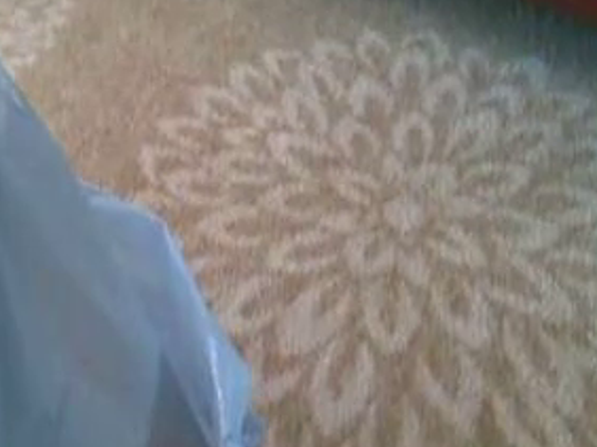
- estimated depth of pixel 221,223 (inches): 21
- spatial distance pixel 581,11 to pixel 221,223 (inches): 12
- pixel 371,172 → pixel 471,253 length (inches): 4
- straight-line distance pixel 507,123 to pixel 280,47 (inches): 9
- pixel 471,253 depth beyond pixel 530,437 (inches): 4
